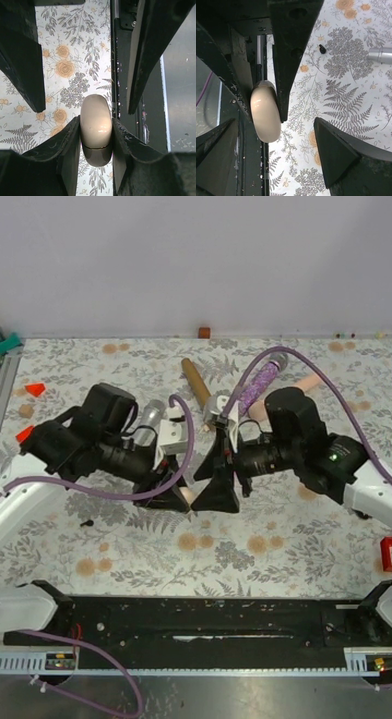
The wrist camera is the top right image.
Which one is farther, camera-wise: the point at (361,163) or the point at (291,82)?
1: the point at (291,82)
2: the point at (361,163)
1
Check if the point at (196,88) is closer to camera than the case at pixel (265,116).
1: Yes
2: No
2
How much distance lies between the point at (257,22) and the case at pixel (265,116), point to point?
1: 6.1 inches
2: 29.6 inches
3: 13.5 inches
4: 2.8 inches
4
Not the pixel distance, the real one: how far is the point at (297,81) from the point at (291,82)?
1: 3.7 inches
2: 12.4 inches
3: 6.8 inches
2
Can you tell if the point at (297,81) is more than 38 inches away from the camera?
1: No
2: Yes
1
